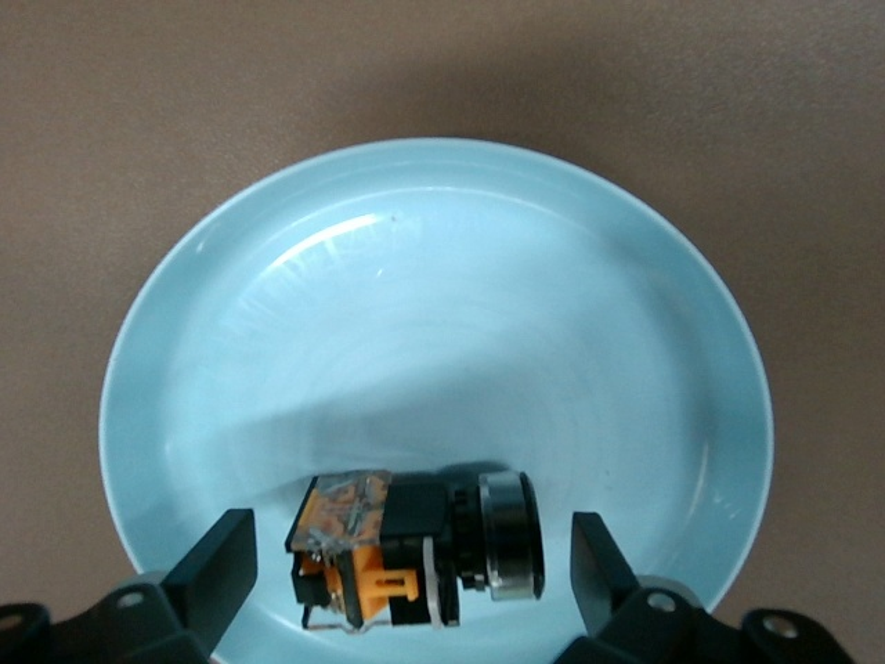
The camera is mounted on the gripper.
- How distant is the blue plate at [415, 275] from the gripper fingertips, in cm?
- Approximately 8.1 centimetres
